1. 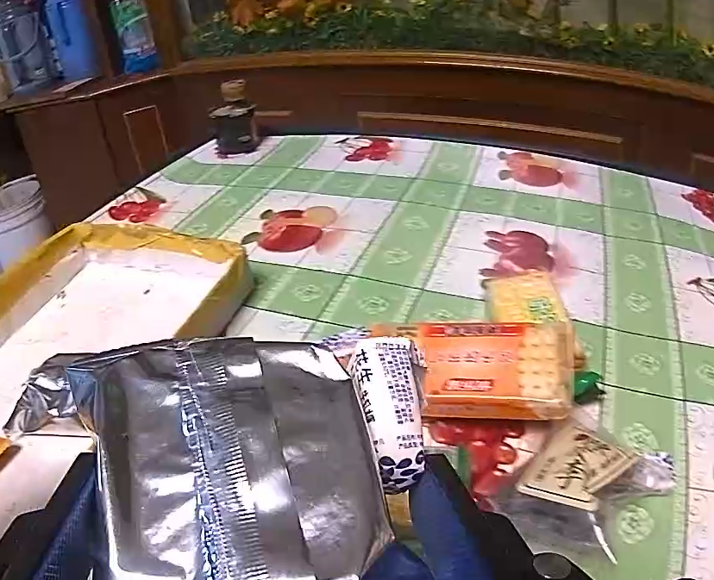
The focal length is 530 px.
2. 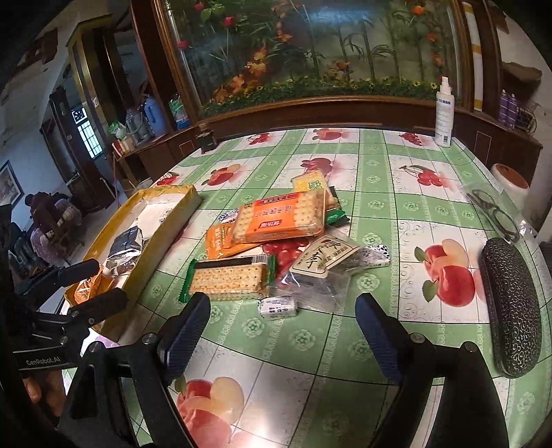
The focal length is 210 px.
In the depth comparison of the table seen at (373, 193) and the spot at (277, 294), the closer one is the spot at (277, 294).
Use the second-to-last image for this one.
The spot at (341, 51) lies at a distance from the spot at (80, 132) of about 33 inches.
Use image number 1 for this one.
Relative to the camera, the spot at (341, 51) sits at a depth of 49 inches.
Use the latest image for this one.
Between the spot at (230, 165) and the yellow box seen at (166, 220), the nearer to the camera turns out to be the yellow box seen at (166, 220).
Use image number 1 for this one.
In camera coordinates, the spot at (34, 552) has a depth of 3 inches.
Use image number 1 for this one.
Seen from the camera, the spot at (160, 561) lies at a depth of 3 inches.
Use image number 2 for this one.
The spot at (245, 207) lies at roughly 11 inches from the camera.
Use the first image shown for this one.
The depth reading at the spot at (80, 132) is 56 inches.
